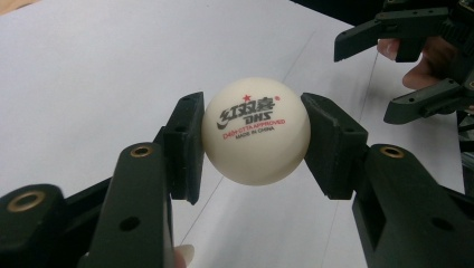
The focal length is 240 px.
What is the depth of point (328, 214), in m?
0.191
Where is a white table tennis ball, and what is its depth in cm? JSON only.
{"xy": [255, 120], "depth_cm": 8.1}
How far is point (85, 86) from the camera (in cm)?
22.4
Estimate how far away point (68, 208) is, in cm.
6.5
